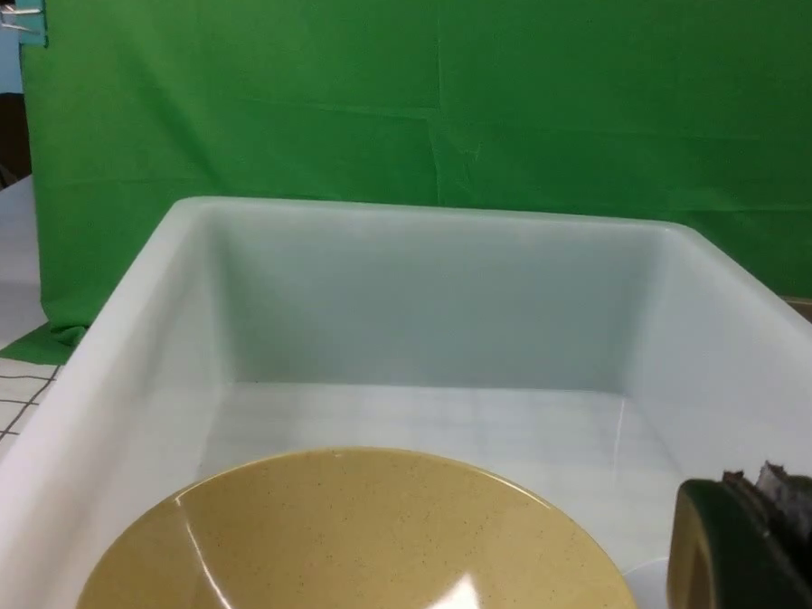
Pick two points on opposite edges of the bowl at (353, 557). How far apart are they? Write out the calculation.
Actual size ≈ 21.5 cm
Opposite edges: (109, 547), (600, 547)
Apparent size = 600 − 109 = 491 px
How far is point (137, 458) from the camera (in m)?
0.417
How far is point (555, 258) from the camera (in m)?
0.652
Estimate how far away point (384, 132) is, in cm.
64.9
